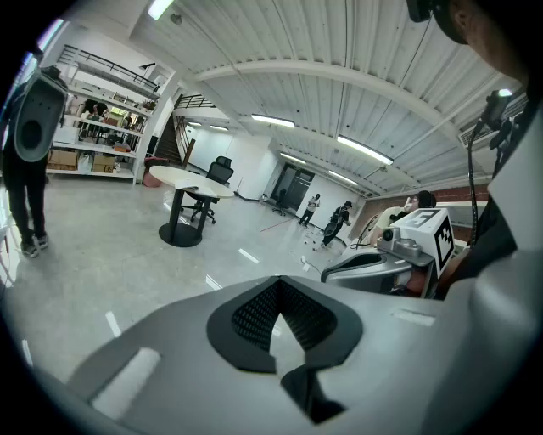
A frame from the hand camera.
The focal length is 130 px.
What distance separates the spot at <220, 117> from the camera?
409.9 cm

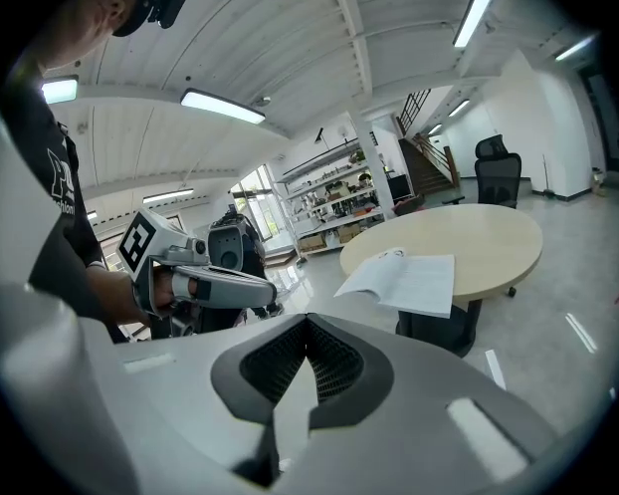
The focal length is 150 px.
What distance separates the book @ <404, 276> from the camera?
40.9 cm

